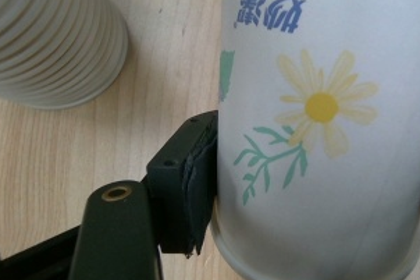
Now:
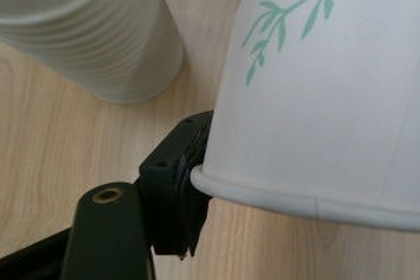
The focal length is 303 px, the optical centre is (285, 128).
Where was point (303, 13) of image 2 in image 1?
moved
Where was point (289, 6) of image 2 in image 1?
moved
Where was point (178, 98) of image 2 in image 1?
[124, 99]
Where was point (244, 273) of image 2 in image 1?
out of view
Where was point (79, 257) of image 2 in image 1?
on the gripper
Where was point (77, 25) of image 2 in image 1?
out of view
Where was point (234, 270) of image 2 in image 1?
out of view
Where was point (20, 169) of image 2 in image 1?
out of view
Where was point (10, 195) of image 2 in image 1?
out of view
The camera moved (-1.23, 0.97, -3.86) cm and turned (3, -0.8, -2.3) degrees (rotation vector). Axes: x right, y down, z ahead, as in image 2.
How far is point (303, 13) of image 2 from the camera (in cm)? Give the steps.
Match in image 1: it moved, so can't triangulate
Depth ≈ 6.4 cm
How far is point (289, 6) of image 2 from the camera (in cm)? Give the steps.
Match in image 1: it moved, so can't triangulate
Depth ≈ 6.6 cm
